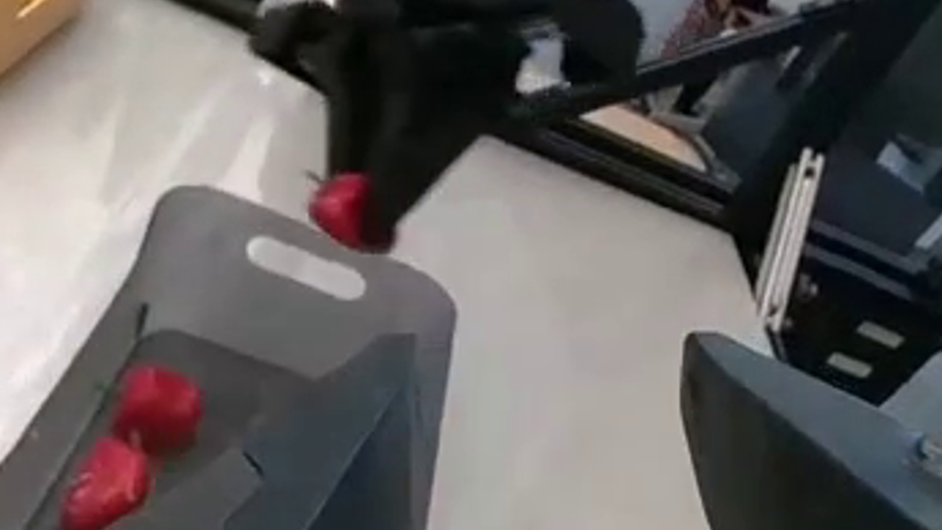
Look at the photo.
Question: Is the red berry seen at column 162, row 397 too wide for a parallel gripper with a 0.06 metres stroke? Yes or no?
Answer: No

Question: Identify the direction, left or right, in which the red berry must move to be horizontally centred in the picture.
Answer: right

